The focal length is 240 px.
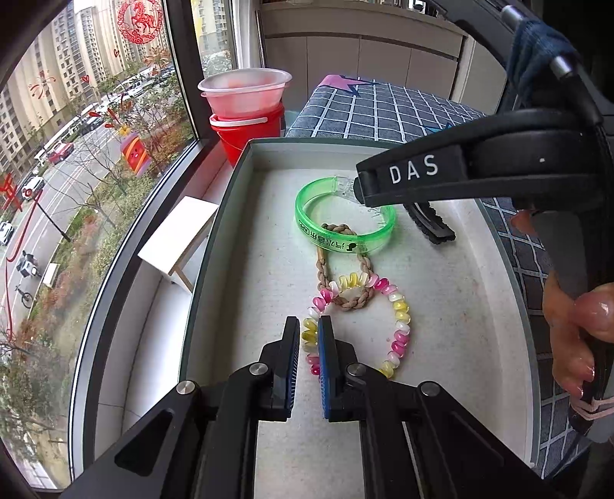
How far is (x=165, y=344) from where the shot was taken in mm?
661

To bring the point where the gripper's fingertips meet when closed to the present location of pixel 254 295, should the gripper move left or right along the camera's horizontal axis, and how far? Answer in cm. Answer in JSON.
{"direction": "left", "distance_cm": 3.7}

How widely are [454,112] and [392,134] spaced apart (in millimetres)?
273

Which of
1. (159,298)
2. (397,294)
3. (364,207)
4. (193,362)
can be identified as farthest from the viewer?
(159,298)

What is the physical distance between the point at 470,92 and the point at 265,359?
1.527m

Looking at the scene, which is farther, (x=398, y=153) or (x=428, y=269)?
(x=428, y=269)

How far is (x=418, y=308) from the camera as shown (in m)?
0.145

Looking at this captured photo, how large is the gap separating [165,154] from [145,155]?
129 millimetres

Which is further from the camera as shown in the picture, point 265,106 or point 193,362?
point 265,106

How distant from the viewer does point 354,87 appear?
0.402 metres

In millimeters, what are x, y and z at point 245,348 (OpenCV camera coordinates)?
(-39, 52, 134)

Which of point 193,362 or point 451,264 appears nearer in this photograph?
point 193,362

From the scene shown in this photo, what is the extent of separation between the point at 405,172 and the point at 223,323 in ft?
0.428

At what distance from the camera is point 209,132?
98.5 cm

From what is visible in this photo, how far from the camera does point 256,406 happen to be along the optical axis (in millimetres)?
63

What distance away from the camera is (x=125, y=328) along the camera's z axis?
0.591 m

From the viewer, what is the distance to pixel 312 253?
16.9 cm

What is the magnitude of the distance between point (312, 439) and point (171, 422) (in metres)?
0.088

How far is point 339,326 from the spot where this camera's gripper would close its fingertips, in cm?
2.1

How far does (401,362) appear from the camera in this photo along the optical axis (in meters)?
0.127

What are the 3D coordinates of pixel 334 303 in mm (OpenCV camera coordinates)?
(15, 25, 144)

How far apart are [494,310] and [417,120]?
330 mm

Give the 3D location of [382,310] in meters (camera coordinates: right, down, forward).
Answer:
(0.047, 0.031, 0.144)

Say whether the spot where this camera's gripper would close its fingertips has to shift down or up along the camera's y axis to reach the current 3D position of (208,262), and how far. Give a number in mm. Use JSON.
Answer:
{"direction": "up", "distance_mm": 35}

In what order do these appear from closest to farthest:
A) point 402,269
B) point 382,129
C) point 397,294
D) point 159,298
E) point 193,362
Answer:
point 193,362, point 397,294, point 402,269, point 382,129, point 159,298

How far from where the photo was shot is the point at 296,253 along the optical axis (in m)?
0.169

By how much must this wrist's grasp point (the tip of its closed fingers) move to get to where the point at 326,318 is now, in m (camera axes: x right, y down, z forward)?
(0.009, -0.006, -0.011)
